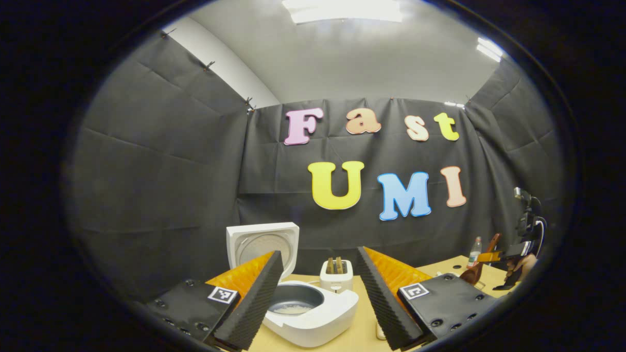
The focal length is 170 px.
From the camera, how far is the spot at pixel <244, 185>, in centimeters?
120.6 centimeters
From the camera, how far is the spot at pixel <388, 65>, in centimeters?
187.9 centimeters
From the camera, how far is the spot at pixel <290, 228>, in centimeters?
55.8 centimeters
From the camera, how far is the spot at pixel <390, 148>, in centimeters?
106.9 centimeters
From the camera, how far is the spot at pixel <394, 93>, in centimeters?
256.3 centimeters
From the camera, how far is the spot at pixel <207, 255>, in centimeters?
75.9 centimeters
